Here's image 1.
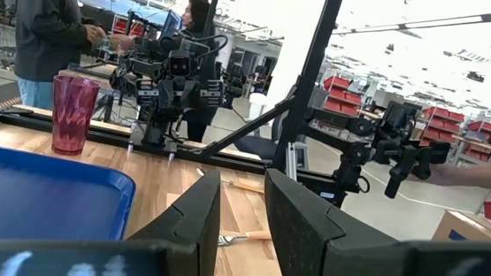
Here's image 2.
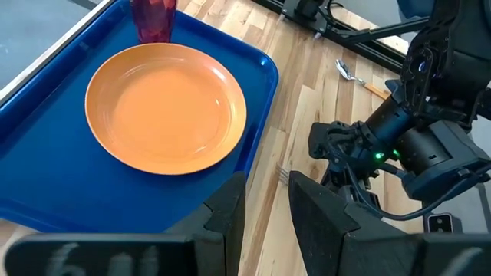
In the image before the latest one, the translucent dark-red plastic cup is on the left.
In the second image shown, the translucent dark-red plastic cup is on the left.
